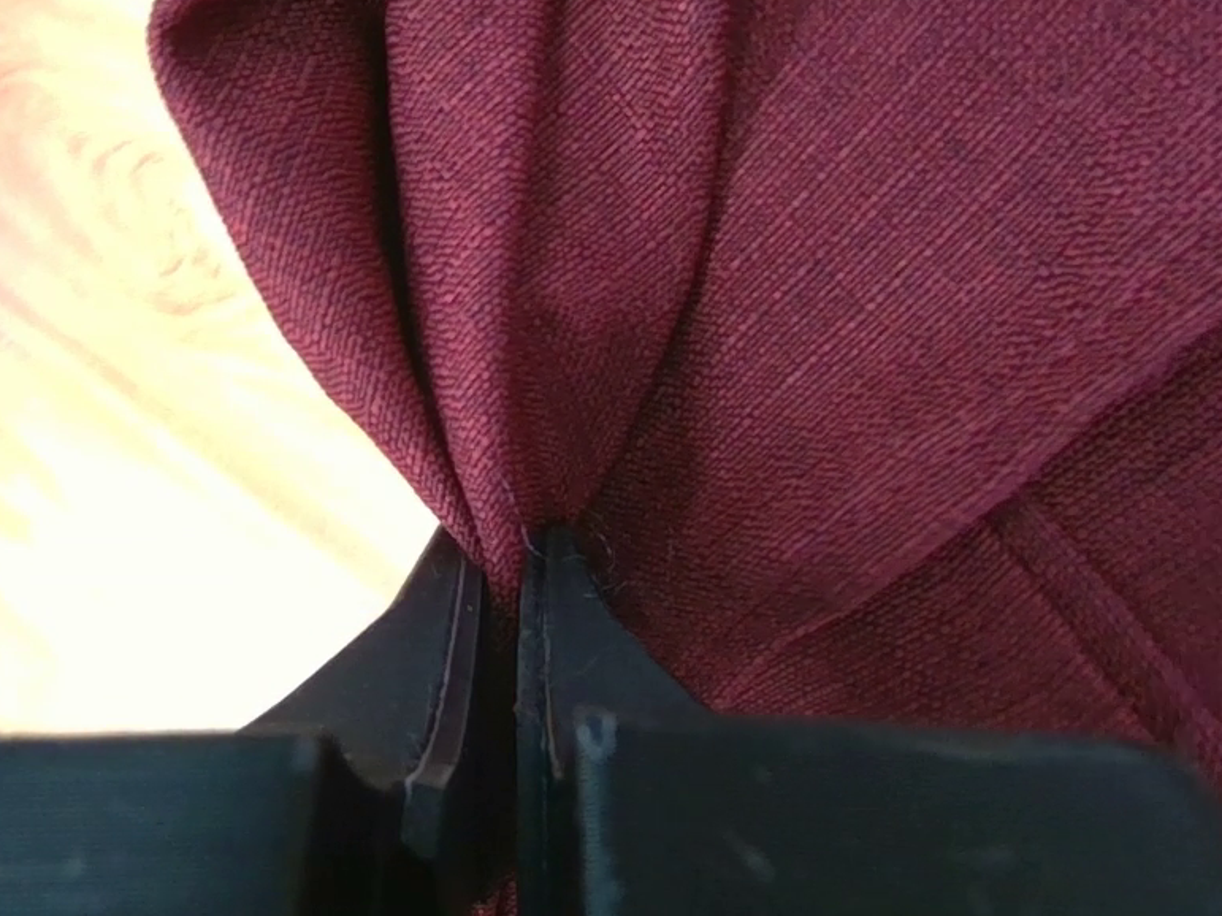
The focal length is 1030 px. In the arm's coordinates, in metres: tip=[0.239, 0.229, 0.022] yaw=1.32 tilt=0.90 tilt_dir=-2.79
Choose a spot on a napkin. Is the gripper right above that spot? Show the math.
Napkin: at (1046, 222)
Going straight down, the gripper lands at: (527, 537)
Offset right in the image ≈ 0.069 m
Offset up in the image ≈ 0.046 m
Image right, in the arm's axes = (cos(yaw), sin(yaw)) = (cos(1.32), sin(1.32)) = (0.248, 0.969)
Image up, in the arm's axes = (-sin(yaw), cos(yaw)) = (-0.969, 0.248)
Move = offset right × image right + offset up × image up = 0.069 × (0.248, 0.969) + 0.046 × (-0.969, 0.248) = (-0.027, 0.078) m
Goal = tip + move = (0.239, 0.229) + (-0.027, 0.078) = (0.212, 0.307) m
Length of the move = √((-0.027)² + 0.078²) = 0.083 m
Lined up (within 0.02 m)? 0.083 ≥ 0.02, so no
